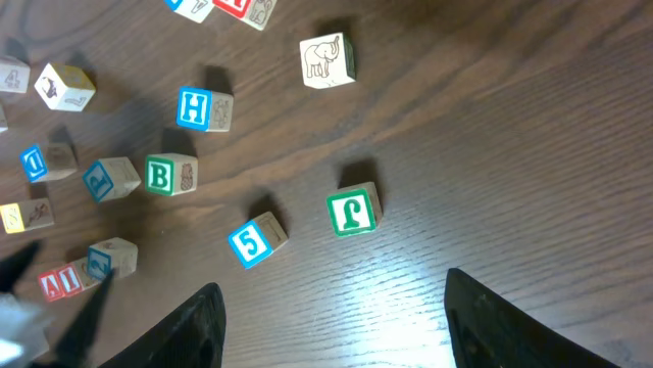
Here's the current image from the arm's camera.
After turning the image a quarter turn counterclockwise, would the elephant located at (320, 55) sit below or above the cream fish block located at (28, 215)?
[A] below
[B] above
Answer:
[B]
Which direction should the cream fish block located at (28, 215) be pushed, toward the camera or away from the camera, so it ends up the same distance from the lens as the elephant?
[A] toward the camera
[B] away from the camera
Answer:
[A]
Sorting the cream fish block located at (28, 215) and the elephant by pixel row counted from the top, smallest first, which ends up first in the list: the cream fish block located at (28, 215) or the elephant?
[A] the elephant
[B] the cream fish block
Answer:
[A]
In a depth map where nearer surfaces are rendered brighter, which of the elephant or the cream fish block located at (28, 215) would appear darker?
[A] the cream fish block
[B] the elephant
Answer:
[A]
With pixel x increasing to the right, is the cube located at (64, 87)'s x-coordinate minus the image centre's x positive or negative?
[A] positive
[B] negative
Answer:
[B]
